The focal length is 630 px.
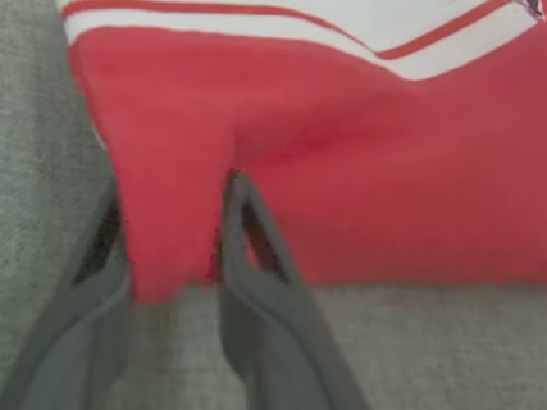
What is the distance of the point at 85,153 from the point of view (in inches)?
4.68

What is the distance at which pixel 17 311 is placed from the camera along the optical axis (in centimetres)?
9.8

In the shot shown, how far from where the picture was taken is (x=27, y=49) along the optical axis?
0.403ft

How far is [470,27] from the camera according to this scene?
0.649ft

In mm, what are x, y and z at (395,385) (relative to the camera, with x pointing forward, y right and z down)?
(136, 25, 37)

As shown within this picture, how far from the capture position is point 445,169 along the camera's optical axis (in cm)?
16.2

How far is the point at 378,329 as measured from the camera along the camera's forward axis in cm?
14.0

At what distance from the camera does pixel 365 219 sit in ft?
0.457

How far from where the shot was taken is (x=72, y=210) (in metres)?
0.112

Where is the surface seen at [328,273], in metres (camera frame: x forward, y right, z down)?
(0.137, 0.012, 0.014)

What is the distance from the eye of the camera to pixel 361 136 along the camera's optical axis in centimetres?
14.9

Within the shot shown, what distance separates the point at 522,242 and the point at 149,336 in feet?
0.348

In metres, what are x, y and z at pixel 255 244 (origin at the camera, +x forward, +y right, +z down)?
(0.091, -0.003, 0.006)
